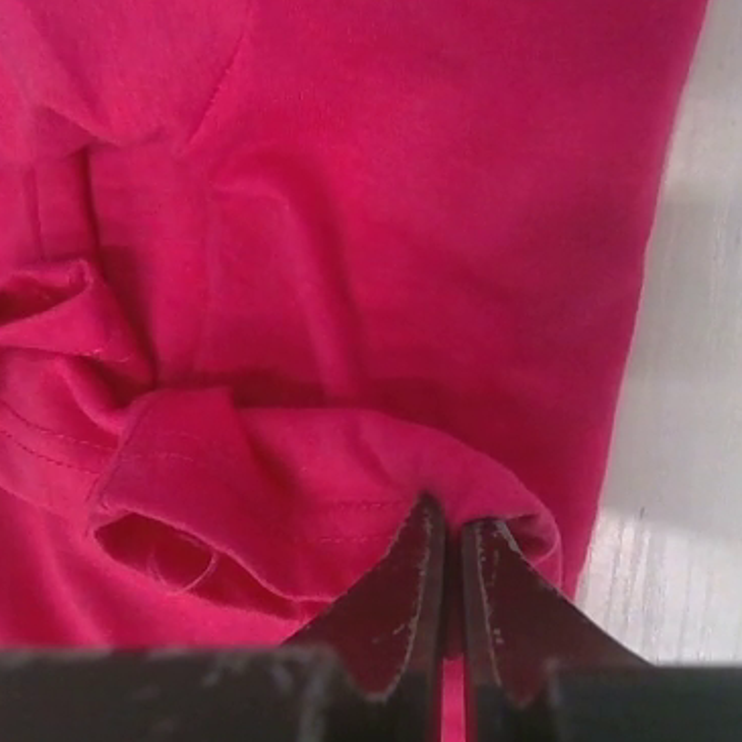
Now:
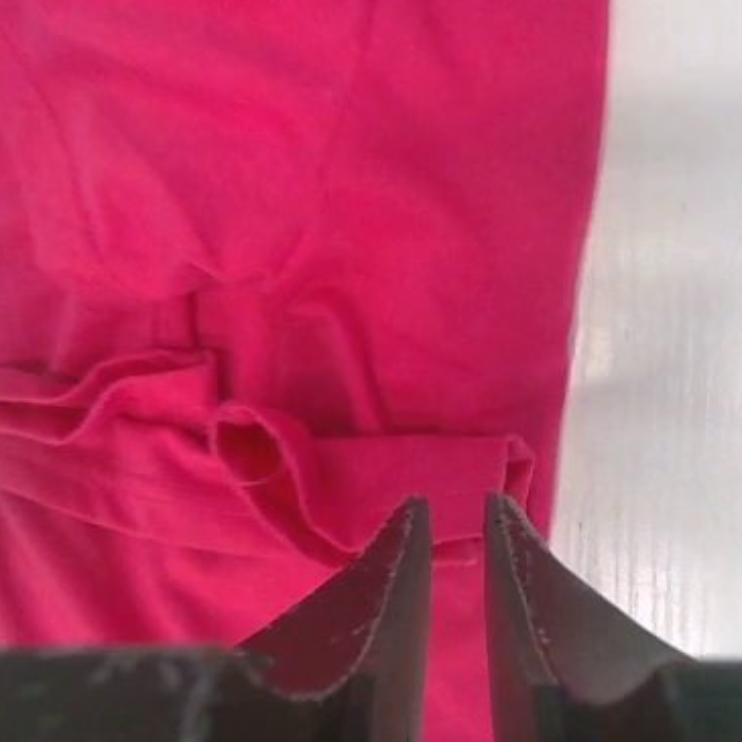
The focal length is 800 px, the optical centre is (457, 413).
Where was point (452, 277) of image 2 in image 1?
[465, 138]
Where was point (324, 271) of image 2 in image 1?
[266, 125]
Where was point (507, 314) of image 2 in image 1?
[551, 200]
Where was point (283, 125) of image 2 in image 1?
out of view
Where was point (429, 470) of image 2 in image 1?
[426, 445]
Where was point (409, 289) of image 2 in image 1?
[398, 157]
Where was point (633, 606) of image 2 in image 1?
[710, 621]
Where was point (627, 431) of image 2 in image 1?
[722, 382]
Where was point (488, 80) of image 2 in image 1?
out of view
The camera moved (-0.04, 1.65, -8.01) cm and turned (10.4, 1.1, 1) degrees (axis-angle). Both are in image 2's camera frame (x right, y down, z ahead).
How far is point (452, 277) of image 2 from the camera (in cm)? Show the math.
Match in image 1: (465, 138)
Lens distortion: small
With the camera's turn undone = (465, 138) rotated by (-10.4, -1.1, -1) degrees = (446, 292)
Parallax in y = 292 - 277 = 15 px
Pixels from centre = 292 - 413 = -121 px
Depth = (focal length * move down - pixels from centre * move ahead) / parallax = (800 * 1.65 - (-121) * (-8.01)) / 15 = (1320 - 969.21) / 15 = 350.79 / 15 = 23.4 cm
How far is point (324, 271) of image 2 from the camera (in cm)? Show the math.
Match in image 1: (266, 125)
Lens distortion: small
With the camera's turn undone = (266, 125) rotated by (-10.4, -1.1, -1) degrees = (255, 283)
Parallax in x = 255 - 324 = -69 px
Pixels from centre = 255 - 457 = -202 px
Depth = (focal length * move right - pixels from centre * move ahead) / parallax = (800 * (-0.04) - (-202) * (-8.01)) / (-69) = (-32 - 1618.02) / (-69) = -1650.02 / (-69) = 23.9 cm
